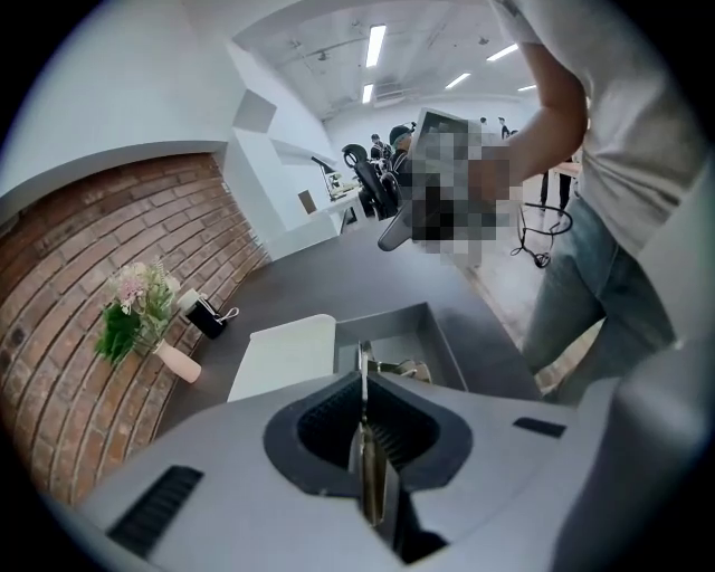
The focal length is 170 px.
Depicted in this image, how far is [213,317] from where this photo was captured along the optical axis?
40.1 centimetres

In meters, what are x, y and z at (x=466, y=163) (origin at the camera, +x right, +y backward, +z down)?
(0.106, -0.130, -0.124)

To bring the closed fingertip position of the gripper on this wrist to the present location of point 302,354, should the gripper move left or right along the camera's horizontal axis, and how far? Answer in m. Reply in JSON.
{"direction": "left", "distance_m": 0.077}

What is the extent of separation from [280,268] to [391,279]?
485 mm

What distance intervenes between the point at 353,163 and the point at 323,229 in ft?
2.478

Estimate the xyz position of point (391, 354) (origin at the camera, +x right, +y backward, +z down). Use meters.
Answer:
(0.043, -0.221, 0.095)

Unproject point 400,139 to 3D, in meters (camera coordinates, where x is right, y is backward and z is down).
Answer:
(0.326, -1.103, -1.211)

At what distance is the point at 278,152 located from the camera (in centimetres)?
122.9

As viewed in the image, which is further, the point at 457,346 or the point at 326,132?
the point at 326,132

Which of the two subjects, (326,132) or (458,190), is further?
(326,132)

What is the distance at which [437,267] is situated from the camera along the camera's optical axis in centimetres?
33.2

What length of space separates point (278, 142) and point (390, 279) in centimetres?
157.9

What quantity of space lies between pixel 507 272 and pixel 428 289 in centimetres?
116.7

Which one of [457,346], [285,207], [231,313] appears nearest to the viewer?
[457,346]

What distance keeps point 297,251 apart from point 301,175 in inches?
62.41

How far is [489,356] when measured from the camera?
0.558 feet

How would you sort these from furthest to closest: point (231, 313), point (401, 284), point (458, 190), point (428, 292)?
point (231, 313)
point (401, 284)
point (428, 292)
point (458, 190)

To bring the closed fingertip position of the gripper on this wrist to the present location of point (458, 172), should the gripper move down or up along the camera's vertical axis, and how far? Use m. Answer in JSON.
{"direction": "up", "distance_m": 0.170}

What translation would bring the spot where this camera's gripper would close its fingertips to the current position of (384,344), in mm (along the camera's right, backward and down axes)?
(27, -126, 32)

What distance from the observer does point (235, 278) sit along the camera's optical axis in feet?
2.248

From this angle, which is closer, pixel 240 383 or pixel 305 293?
pixel 240 383

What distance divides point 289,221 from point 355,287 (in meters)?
0.823

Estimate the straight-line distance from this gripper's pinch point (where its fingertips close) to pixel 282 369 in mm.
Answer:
130

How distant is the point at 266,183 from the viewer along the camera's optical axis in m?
0.784

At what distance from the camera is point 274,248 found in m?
0.768

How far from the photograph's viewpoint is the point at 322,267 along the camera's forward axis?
51.3cm

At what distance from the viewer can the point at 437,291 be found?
0.933 ft
